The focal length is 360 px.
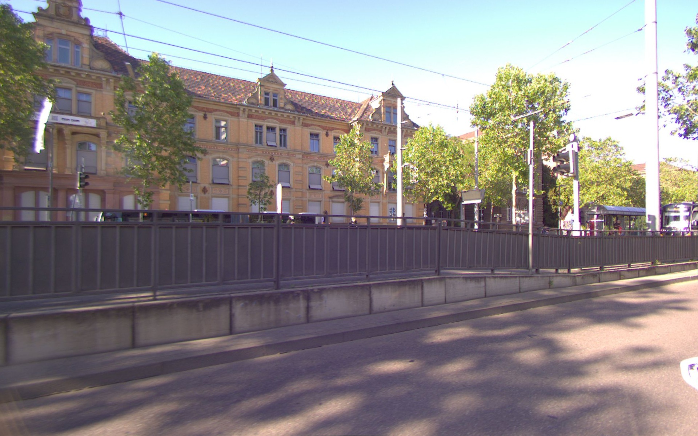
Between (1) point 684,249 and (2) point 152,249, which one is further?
(1) point 684,249

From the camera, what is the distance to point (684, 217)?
30500 millimetres

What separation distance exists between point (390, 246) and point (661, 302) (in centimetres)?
533

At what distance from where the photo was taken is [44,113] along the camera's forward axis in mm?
26568

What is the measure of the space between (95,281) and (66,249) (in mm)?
400

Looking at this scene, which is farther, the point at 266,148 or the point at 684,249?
the point at 266,148

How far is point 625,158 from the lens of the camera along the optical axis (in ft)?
165

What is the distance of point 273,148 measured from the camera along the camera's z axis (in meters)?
40.9

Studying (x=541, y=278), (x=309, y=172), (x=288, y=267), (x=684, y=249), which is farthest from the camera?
(x=309, y=172)

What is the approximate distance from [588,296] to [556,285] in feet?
1.90

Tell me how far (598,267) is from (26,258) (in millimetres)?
10501

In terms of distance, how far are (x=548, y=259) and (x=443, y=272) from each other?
307 centimetres

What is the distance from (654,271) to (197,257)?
11413mm

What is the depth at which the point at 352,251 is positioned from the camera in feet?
17.6

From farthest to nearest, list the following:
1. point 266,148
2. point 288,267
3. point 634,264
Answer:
1. point 266,148
2. point 634,264
3. point 288,267

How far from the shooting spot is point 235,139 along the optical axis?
128 ft

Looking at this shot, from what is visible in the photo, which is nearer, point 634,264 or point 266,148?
point 634,264

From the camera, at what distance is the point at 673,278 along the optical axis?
9.39 metres

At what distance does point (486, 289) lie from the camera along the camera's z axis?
21.5 feet

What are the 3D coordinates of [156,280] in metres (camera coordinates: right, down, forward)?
(-2.19, 0.64, 4.01)

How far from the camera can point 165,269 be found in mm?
4022

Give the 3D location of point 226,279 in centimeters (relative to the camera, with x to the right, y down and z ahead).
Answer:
(-152, 69, 436)

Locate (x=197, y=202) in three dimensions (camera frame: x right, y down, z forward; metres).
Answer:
(-15.93, -1.78, 37.10)
